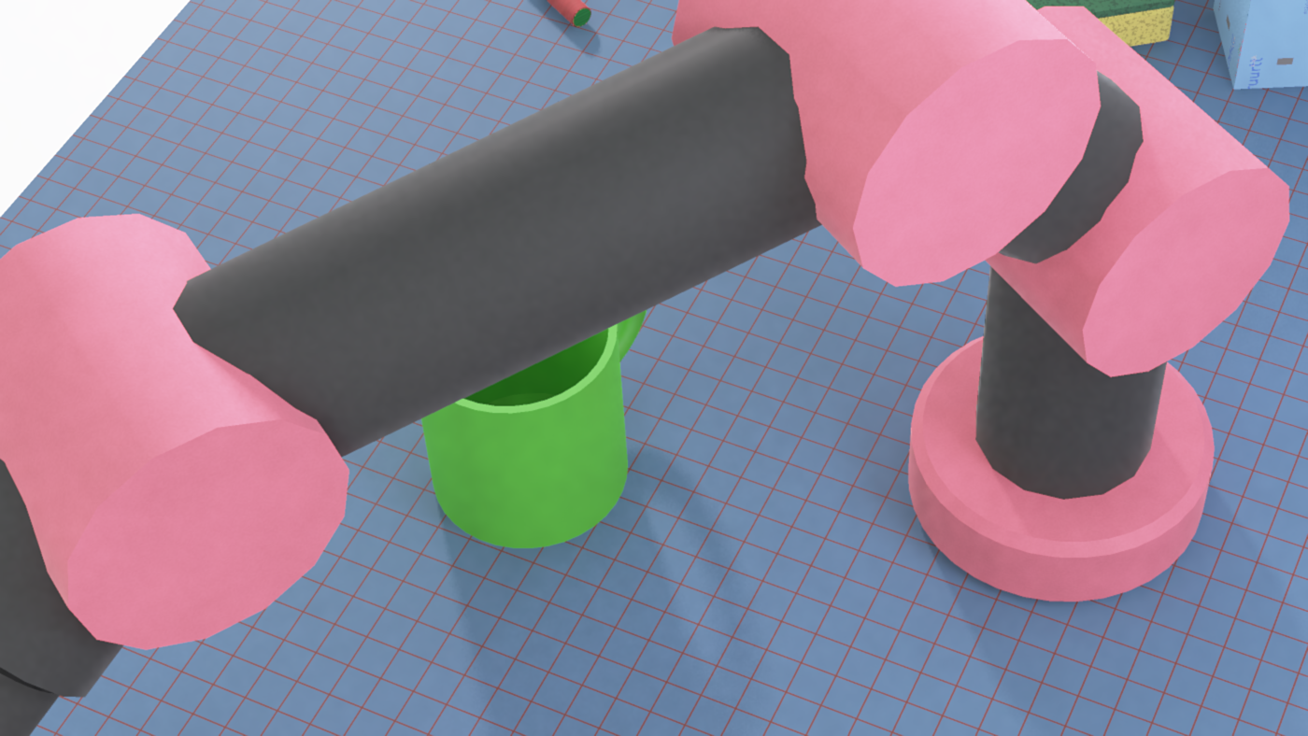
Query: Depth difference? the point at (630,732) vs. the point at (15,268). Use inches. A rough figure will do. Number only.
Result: 7
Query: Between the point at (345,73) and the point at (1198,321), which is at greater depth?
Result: point at (345,73)
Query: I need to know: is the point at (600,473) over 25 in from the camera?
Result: Yes.
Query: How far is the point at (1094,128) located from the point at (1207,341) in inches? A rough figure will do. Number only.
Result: 10
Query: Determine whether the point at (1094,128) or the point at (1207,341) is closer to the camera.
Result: point at (1094,128)
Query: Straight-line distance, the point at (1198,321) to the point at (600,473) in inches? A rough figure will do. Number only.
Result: 9
